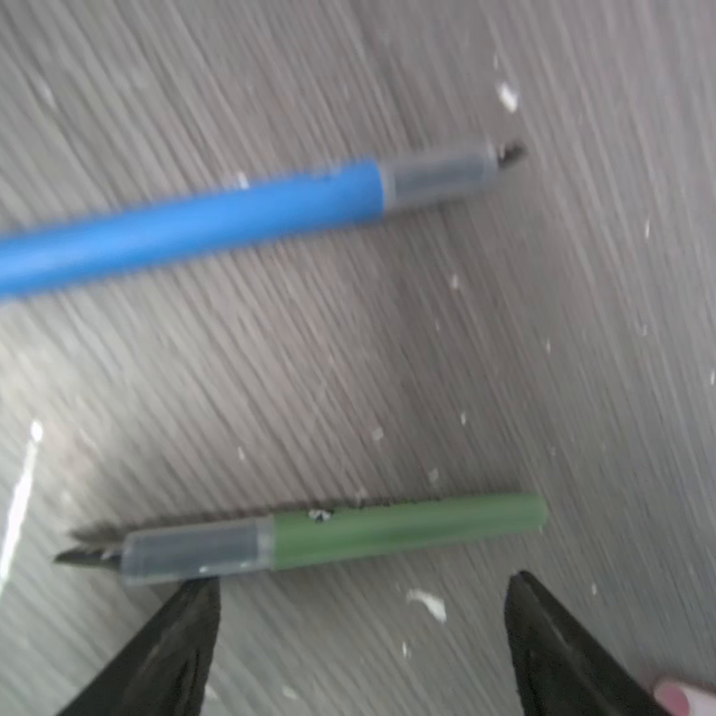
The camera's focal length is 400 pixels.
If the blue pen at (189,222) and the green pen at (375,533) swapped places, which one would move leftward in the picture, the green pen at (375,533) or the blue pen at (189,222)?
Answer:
The green pen
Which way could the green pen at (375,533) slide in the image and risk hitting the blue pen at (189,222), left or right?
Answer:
Left
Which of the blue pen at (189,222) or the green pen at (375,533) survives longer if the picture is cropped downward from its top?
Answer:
The green pen
